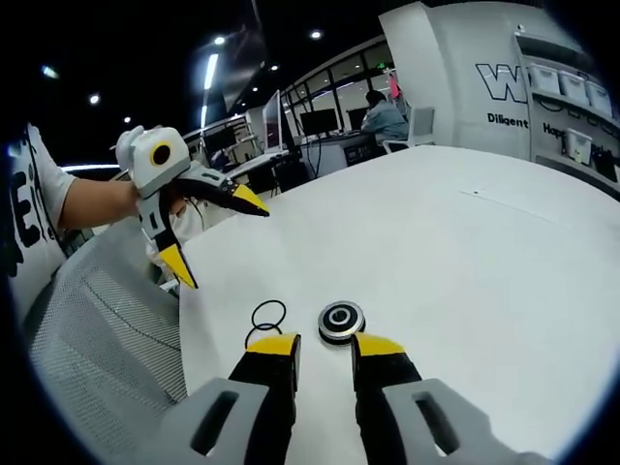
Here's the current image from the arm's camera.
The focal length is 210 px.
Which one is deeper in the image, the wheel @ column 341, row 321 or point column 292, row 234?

point column 292, row 234

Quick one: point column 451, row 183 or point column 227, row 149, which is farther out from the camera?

point column 227, row 149

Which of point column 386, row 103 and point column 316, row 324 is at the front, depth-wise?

point column 316, row 324

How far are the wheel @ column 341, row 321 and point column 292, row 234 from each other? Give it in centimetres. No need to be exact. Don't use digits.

twenty-three centimetres

